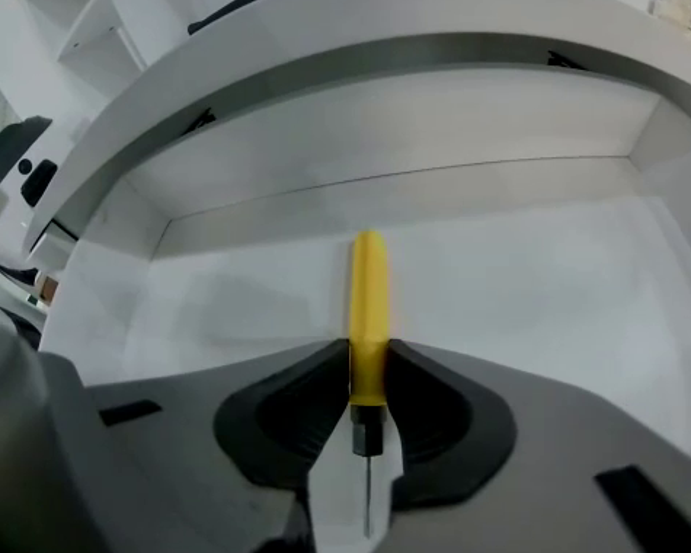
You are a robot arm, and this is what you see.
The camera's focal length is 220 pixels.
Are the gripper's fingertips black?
Yes, the gripper's fingertips are black.
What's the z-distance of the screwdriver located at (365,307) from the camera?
4.5 inches
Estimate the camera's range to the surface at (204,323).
5.8 inches
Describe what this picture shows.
A gripper with black fingertips holds a screwdriver with a yellow handle over an otherwise empty white drawer.
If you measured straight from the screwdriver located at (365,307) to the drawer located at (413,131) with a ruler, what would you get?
4.6 inches
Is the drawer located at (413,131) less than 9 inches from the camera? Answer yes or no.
Yes
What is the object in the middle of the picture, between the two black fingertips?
A yellow-handled screwdriver
